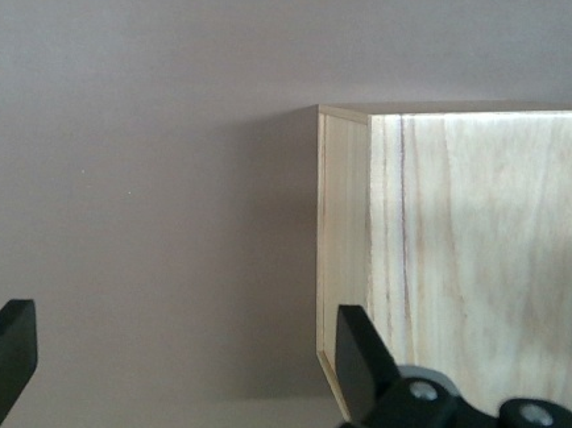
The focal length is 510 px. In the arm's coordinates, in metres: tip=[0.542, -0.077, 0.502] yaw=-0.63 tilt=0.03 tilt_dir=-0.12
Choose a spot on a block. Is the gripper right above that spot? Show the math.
Block: pixel (476, 221)
Where the gripper would land: (200, 161)
Gap right in the picture ~ 0.256 m
Gap up in the picture ~ -0.041 m
Picture right, in the arm's axes = (cos(yaw), sin(yaw)) = (cos(-0.63), sin(-0.63)) = (0.808, -0.589)
Picture up, in the arm's axes = (-sin(yaw), cos(yaw)) = (0.589, 0.808)
Move = gap right * picture right + gap up * picture up = 0.256 * (0.808, -0.589) + (-0.041) * (0.589, 0.808) = (0.183, -0.184) m
New position = tip + move = (0.542, -0.077) + (0.183, -0.184) = (0.725, -0.261) m
Distance to move = sqrt(0.183**2 + (-0.184)**2) = 0.260 m
Lined up (within 0.02 m)? 0.260 >= 0.02, so no
